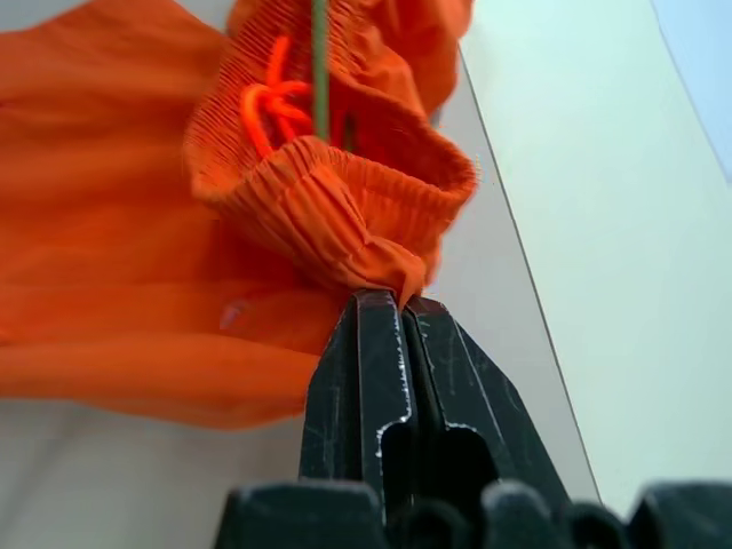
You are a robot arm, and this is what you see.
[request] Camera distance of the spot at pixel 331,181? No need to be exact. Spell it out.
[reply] Ten centimetres.
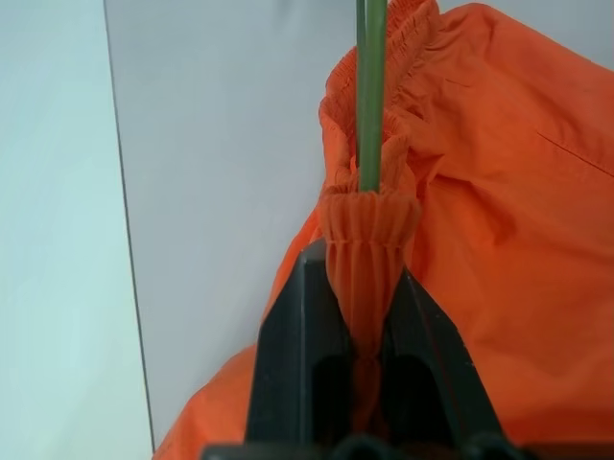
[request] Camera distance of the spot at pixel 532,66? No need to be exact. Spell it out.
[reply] Nineteen centimetres.
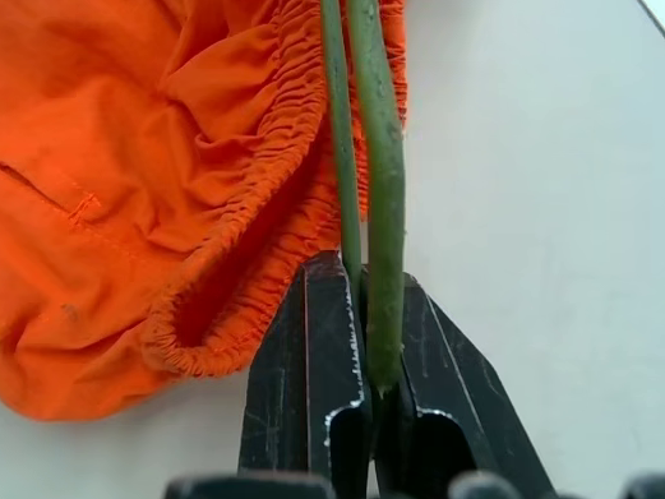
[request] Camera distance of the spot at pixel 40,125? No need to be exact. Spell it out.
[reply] Thirteen centimetres.
